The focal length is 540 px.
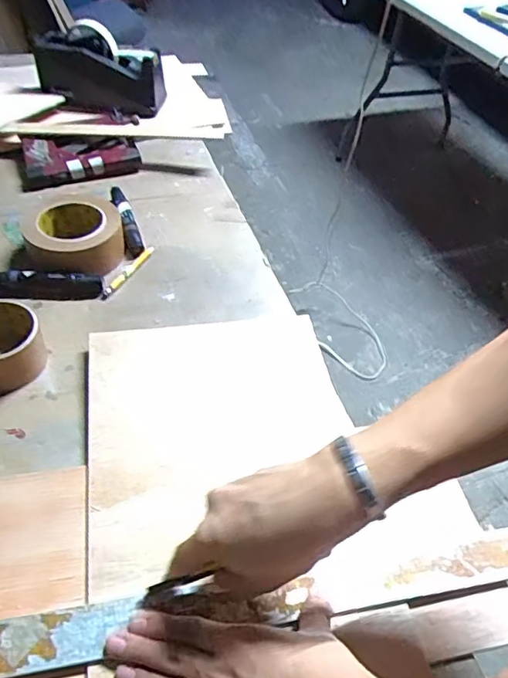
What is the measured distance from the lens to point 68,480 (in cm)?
46.4

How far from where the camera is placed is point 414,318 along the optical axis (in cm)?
174.1

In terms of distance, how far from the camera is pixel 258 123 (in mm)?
2663

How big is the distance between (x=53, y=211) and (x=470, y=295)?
1.553 m

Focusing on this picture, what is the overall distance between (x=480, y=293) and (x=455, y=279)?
0.095m

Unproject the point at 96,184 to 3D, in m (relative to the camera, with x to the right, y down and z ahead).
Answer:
(-0.228, -0.225, 0.780)

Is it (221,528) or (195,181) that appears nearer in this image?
(221,528)

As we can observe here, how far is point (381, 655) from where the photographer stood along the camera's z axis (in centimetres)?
39.6

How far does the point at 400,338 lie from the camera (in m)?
1.674

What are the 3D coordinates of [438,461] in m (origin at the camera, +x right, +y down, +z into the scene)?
(0.106, 0.071, 0.311)

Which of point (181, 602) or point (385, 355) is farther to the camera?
point (385, 355)

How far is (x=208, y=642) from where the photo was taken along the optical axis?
1.175ft

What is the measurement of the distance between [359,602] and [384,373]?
122.1 cm

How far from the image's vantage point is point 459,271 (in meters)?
1.918

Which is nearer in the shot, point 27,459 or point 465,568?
point 465,568

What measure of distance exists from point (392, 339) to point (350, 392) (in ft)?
0.792

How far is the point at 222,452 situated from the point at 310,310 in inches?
50.52

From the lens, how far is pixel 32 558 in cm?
42.1

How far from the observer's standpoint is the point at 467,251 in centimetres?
202.7

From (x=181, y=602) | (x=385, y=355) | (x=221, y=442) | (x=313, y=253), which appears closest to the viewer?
(x=181, y=602)

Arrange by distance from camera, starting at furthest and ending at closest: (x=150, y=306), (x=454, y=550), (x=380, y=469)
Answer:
(x=150, y=306) → (x=454, y=550) → (x=380, y=469)

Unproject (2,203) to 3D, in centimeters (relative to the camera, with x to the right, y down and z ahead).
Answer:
(-34.8, -18.8, 74.3)

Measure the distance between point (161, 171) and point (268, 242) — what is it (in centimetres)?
112.9
